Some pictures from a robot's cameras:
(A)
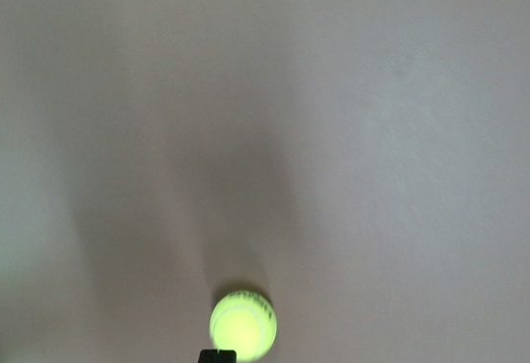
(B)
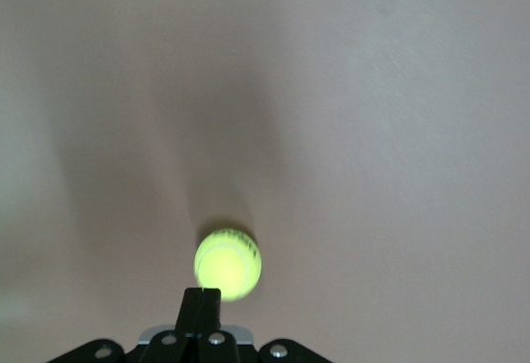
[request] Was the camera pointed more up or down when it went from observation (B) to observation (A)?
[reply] Up
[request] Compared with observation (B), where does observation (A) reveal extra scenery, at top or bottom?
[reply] Top
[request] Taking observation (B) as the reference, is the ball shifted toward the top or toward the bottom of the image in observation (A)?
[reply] Toward the bottom
